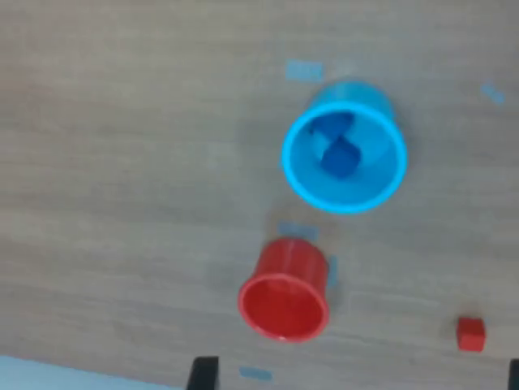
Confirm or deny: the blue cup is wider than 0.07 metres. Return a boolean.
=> true
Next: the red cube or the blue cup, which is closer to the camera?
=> blue cup
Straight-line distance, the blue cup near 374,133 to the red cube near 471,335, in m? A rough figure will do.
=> 0.25
